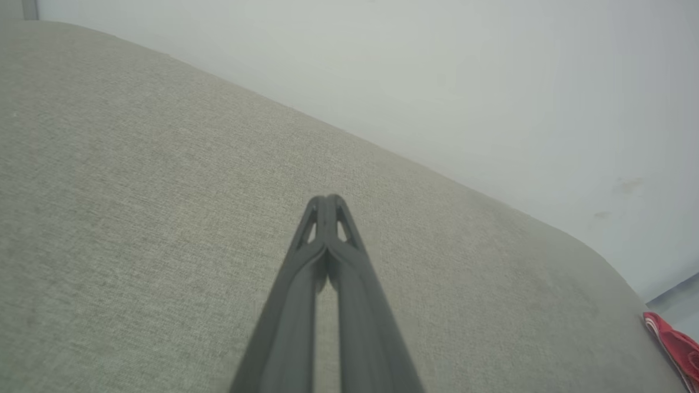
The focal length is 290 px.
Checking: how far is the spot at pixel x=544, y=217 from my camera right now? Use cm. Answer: Its depth is about 78.9 cm.
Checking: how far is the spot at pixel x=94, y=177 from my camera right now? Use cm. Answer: Its depth is about 20.3 cm.
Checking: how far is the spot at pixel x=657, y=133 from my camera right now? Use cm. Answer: Its depth is about 63.3 cm.
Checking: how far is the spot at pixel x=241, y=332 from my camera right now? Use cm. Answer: Its depth is about 18.0 cm.
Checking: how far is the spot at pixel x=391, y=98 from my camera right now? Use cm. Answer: Its depth is about 61.4 cm.
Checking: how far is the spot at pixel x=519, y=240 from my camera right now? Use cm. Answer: Its depth is about 42.8 cm.
